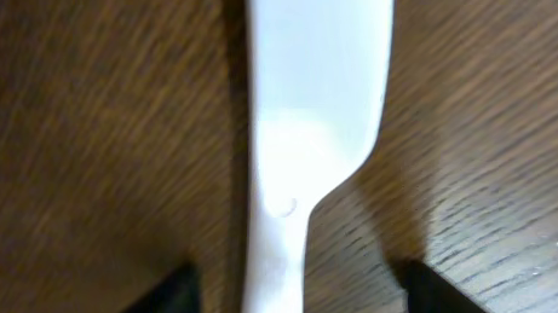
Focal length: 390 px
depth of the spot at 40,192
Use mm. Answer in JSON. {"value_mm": 88}
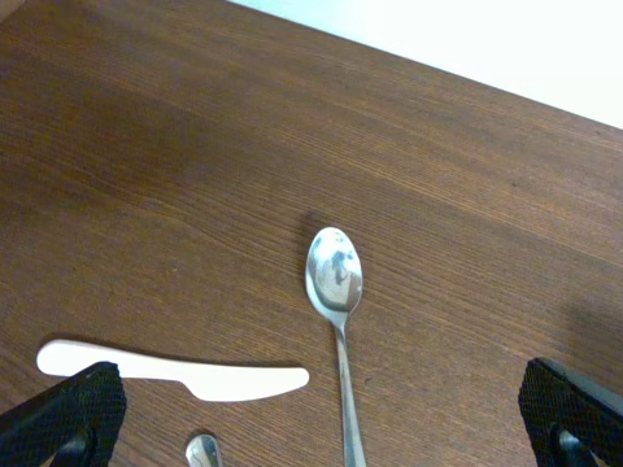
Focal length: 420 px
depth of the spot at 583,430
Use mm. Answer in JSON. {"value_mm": 72}
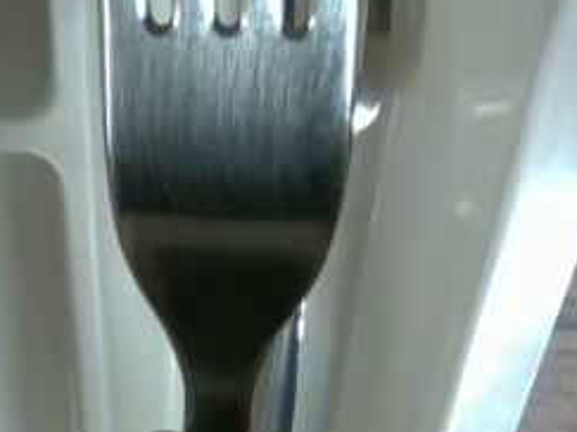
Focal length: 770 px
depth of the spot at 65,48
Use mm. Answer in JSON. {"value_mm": 121}
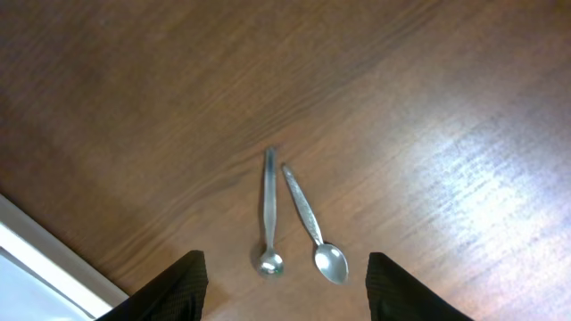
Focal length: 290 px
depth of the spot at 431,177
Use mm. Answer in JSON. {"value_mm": 270}
